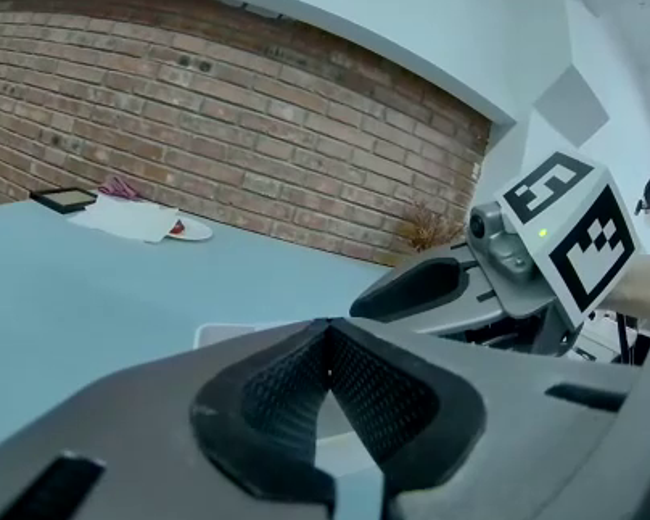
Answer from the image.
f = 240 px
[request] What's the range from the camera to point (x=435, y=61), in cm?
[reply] 53.9
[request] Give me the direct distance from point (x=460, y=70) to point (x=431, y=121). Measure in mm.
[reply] 209
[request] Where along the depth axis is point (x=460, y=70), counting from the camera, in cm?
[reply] 56.2
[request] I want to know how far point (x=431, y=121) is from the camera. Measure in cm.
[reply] 73.6
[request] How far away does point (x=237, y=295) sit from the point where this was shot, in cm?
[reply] 37.5
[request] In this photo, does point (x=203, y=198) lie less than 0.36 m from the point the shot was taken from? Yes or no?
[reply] No
